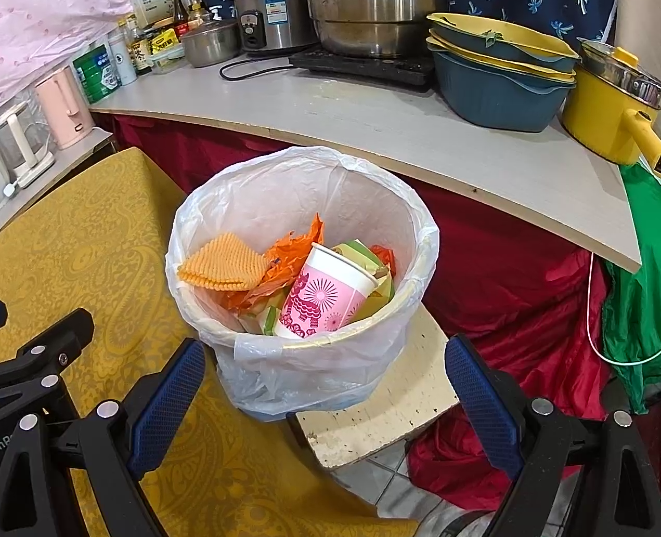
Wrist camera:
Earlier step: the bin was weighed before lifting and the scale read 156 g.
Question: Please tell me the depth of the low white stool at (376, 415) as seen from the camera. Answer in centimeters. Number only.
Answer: 42.7

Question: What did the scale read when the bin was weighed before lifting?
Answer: 156 g

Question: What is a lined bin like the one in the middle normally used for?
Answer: Holding rubbish

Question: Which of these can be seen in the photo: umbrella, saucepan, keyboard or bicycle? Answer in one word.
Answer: Saucepan

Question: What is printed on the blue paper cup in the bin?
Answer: The paper cup in the bin is pink and white, not blue, and has a flower-like pattern on it.

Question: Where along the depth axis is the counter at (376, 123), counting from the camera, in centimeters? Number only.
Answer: 40.0

